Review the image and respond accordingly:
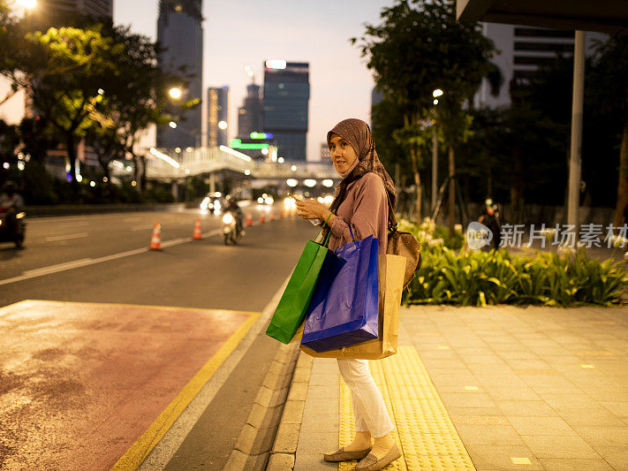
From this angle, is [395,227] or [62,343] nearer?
[395,227]

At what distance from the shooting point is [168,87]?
4668 cm

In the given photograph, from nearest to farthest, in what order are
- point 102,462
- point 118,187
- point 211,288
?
point 102,462, point 211,288, point 118,187

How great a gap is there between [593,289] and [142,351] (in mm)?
6373

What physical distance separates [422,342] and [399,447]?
2.80 metres

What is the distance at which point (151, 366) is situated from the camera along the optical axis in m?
5.71

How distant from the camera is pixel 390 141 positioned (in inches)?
1184

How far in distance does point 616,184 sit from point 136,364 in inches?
1238

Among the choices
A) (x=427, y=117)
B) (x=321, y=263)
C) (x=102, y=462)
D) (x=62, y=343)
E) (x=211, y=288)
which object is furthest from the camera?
(x=427, y=117)

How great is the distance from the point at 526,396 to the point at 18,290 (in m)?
8.10

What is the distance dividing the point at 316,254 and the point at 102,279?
891 cm

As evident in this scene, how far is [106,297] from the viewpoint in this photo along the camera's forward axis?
919 centimetres

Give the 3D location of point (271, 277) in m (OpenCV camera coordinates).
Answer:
(-0.89, 0.87, 12.20)

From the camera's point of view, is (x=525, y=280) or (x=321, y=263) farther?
(x=525, y=280)

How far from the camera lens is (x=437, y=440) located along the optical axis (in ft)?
12.1

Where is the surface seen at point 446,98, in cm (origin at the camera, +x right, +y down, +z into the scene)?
(392, -405, 1721)

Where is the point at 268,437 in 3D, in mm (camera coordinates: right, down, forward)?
(-314, 1410, 4044)

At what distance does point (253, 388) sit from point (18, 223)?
12.1 meters

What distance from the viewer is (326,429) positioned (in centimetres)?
392

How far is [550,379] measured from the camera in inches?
195

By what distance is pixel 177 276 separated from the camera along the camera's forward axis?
38.7ft

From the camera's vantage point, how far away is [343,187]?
3291 mm
